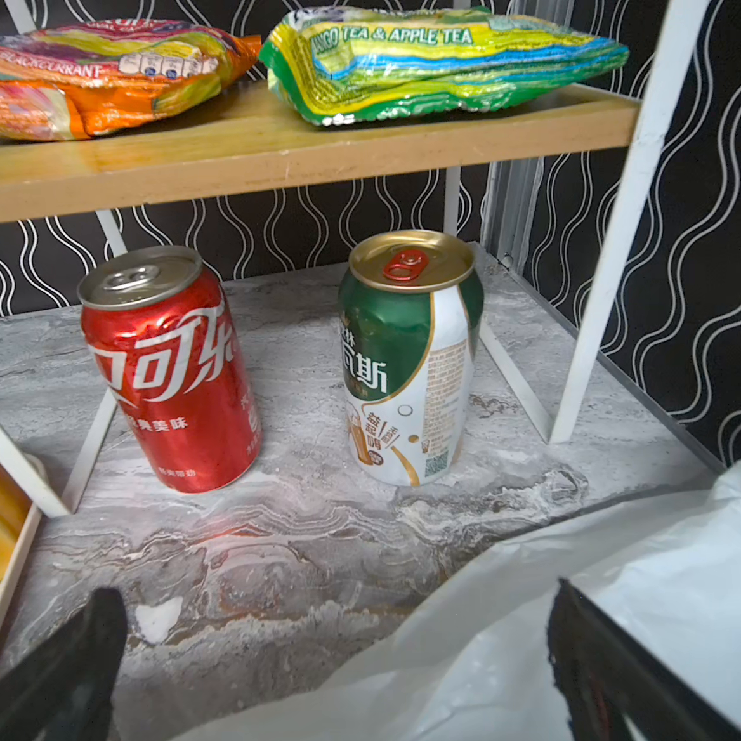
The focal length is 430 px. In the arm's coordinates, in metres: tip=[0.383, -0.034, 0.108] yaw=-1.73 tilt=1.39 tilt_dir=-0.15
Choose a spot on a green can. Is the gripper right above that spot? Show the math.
Green can: pixel (410, 356)
Spot straight below the gripper: (347, 703)
Offset right in the image ≈ 0.031 m
Offset up in the image ≈ 0.099 m
Image right, in the arm's axes = (cos(yaw), sin(yaw)) = (cos(-1.73), sin(-1.73)) = (-0.159, -0.987)
Image up, in the arm's axes = (-sin(yaw), cos(yaw)) = (0.987, -0.159)
Move = offset right · image right + offset up · image up = 0.031 · (-0.159, -0.987) + 0.099 · (0.987, -0.159) = (0.093, -0.046) m
New position = tip + move = (0.383, -0.034) + (0.093, -0.046) = (0.476, -0.080) m
Distance to move = √(0.093² + (-0.046)²) = 0.104 m
Lined up (within 0.02 m)? 0.104 ≥ 0.02, so no
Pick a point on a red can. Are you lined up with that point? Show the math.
Red can: pixel (174, 368)
Spot straight below the gripper: (347, 703)
Offset right in the image ≈ -0.072 m
Offset up in the image ≈ 0.105 m
Image right, in the arm's axes = (cos(yaw), sin(yaw)) = (cos(-1.73), sin(-1.73)) = (-0.159, -0.987)
Image up, in the arm's axes = (-sin(yaw), cos(yaw)) = (0.987, -0.159)
Move = offset right · image right + offset up · image up = -0.072 · (-0.159, -0.987) + 0.105 · (0.987, -0.159) = (0.115, 0.054) m
New position = tip + move = (0.383, -0.034) + (0.115, 0.054) = (0.498, 0.020) m
Distance to move = √(0.115² + 0.054²) = 0.127 m
Lined up (within 0.02 m)? 0.127 ≥ 0.02, so no
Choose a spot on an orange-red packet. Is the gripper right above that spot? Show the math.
Orange-red packet: pixel (73, 80)
Spot straight below the gripper: (347, 703)
Offset right in the image ≈ -0.099 m
Offset up in the image ≈ 0.159 m
Image right, in the arm's axes = (cos(yaw), sin(yaw)) = (cos(-1.73), sin(-1.73)) = (-0.159, -0.987)
Image up, in the arm's axes = (-sin(yaw), cos(yaw)) = (0.987, -0.159)
Move = offset right · image right + offset up · image up = -0.099 · (-0.159, -0.987) + 0.159 · (0.987, -0.159) = (0.173, 0.072) m
New position = tip + move = (0.383, -0.034) + (0.173, 0.072) = (0.556, 0.038) m
Distance to move = √(0.173² + 0.072²) = 0.187 m
Lined up (within 0.02 m)? 0.187 ≥ 0.02, so no
